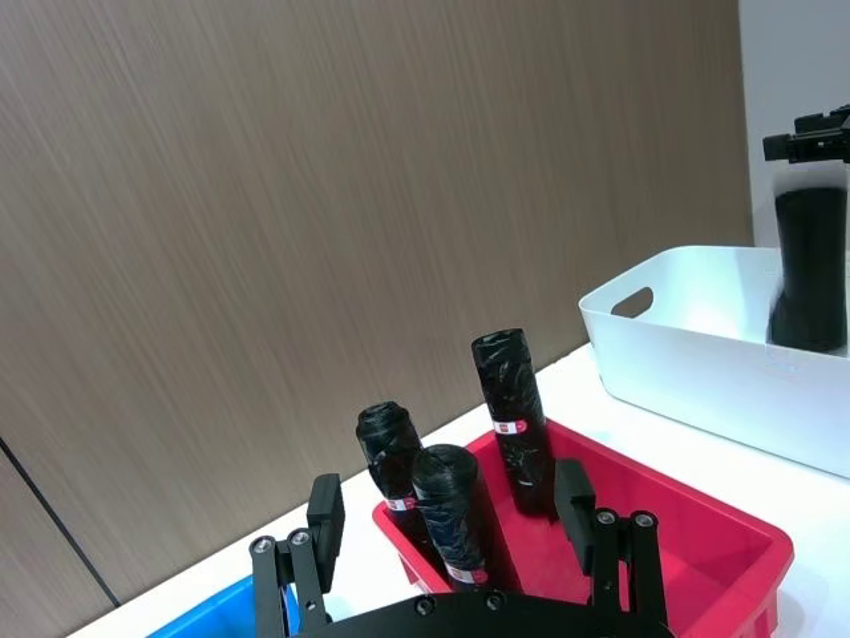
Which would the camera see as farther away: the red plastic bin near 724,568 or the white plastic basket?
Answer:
the white plastic basket
